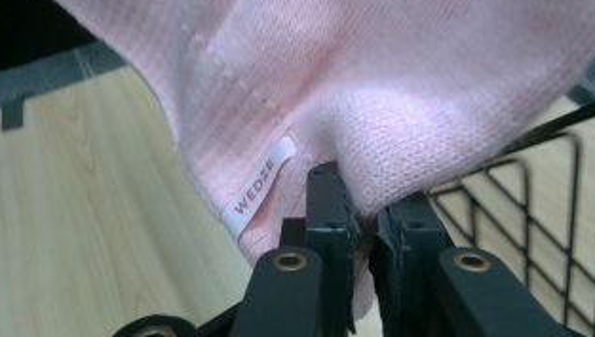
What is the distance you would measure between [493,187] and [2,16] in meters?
1.378

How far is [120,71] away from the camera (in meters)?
0.492

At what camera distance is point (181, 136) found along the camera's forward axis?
153 mm

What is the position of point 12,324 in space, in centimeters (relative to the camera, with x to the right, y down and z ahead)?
(-21.3, 11.7, 31.9)

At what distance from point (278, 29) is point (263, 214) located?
6.2cm

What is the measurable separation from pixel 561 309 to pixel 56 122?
1.646 ft

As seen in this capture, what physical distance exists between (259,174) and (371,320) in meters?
0.211

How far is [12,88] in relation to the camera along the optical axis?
1375mm

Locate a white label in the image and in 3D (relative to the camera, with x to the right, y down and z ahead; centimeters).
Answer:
(261, 185), at (-1.2, 0.6, 14.1)

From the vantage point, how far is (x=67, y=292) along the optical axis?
0.332m

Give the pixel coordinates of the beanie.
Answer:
(377, 46)

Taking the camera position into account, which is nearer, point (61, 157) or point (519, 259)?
point (519, 259)

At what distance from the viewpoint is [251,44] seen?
144 millimetres

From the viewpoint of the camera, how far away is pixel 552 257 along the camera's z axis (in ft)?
1.077

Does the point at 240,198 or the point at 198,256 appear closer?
the point at 240,198

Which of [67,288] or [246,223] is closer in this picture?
[246,223]

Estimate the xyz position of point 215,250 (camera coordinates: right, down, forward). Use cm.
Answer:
(-6.8, 6.8, 34.8)

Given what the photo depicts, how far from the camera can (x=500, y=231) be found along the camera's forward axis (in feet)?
1.129

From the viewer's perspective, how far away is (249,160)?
146 millimetres
